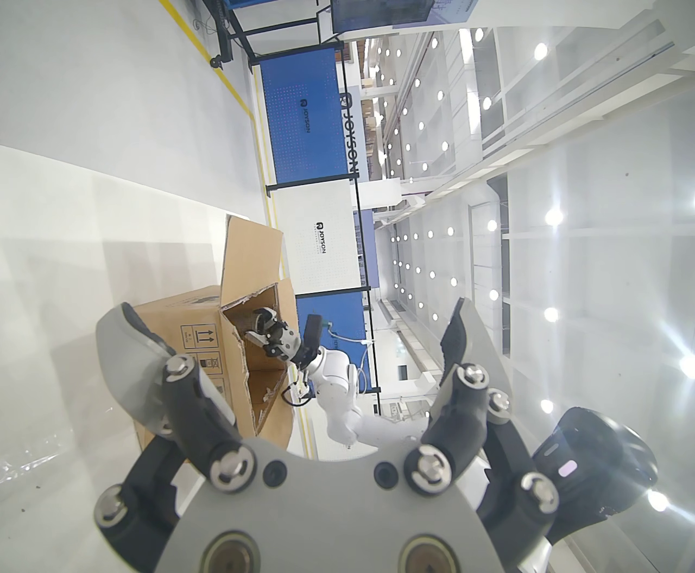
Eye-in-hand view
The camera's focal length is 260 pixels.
[request] The spot at (486, 223) is how far from the spot at (232, 261)?
Options: 3.4 m | 5.4 m
[reply] 5.4 m
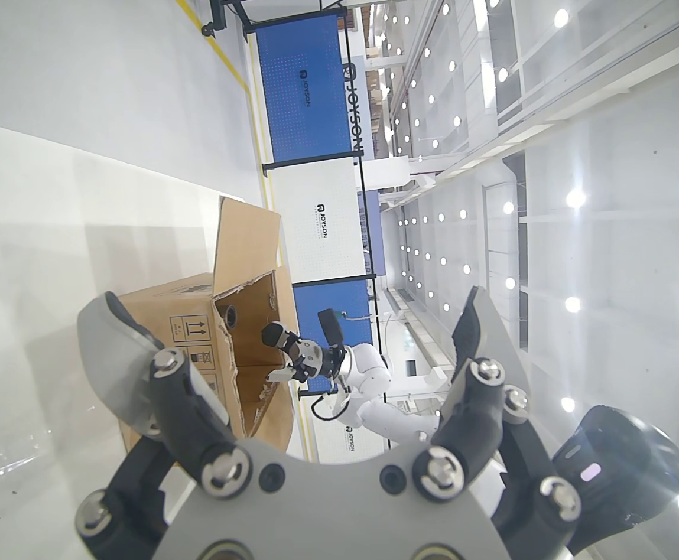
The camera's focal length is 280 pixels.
[request] The spot at (275, 376) is how far from the spot at (321, 337)?
Options: 0.8 m | 3.1 m | 1.3 m | 2.0 m
[reply] 3.1 m
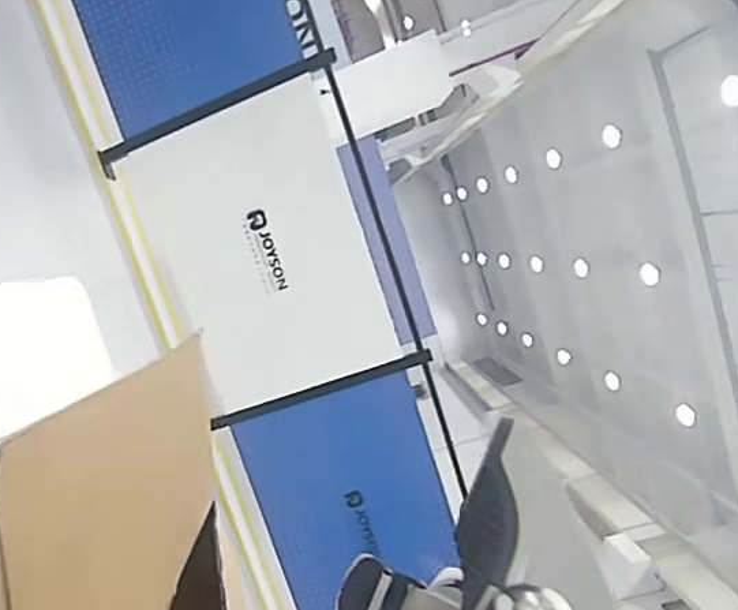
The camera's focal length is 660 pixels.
[request] The spot at (554, 224) is how far from the spot at (203, 276)?
Options: 24.2 m | 5.1 m | 52.9 m | 11.1 m
[reply] 5.1 m
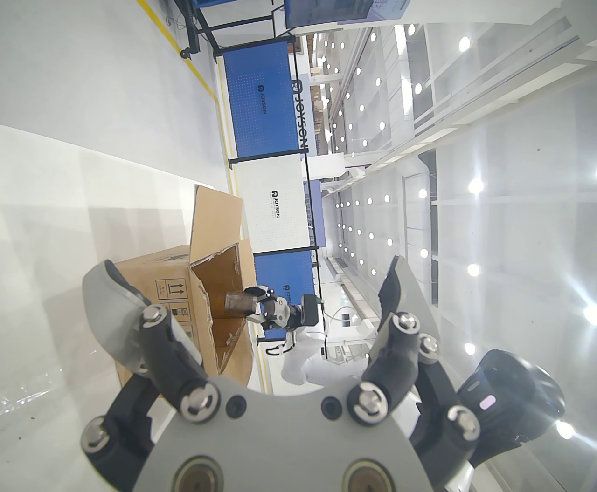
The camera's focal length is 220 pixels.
[request] The spot at (358, 81) is how far from the spot at (446, 277)?
Options: 0.7 m | 2.8 m | 5.3 m | 1.4 m
[reply] 5.3 m
